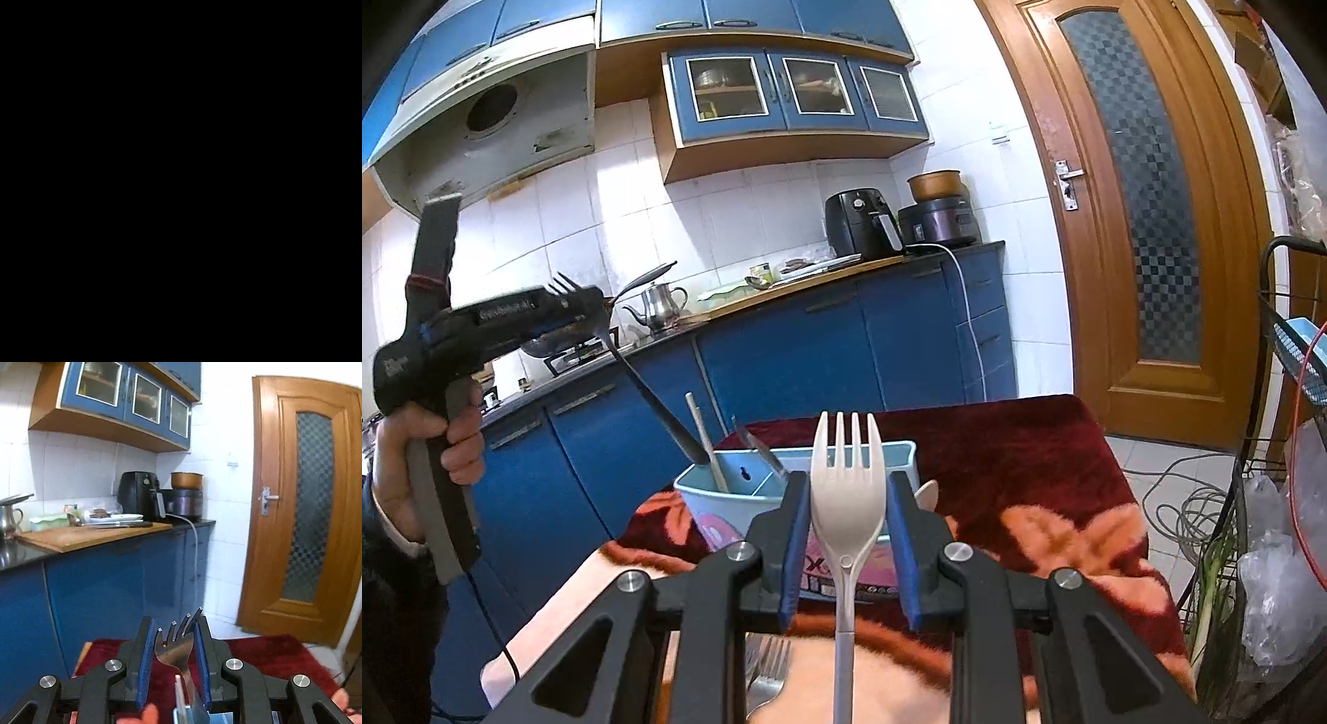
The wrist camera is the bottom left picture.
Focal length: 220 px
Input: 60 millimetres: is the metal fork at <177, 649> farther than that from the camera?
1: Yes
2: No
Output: 1: Yes
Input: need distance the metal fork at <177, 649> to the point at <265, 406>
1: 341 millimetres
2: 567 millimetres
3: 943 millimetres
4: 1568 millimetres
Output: 4: 1568 millimetres
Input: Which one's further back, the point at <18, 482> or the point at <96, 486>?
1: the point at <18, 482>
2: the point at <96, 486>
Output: 2: the point at <96, 486>
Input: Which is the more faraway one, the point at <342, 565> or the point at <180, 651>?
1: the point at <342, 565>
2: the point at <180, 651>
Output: 1: the point at <342, 565>
